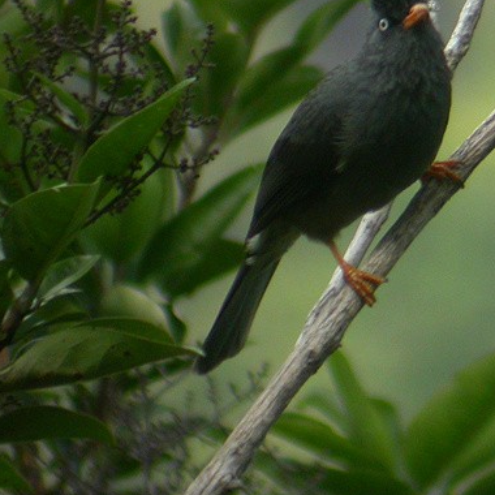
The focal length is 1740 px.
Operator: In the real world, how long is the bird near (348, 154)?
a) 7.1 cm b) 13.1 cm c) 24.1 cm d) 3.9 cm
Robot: c
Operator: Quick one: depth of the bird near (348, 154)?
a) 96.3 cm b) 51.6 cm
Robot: a
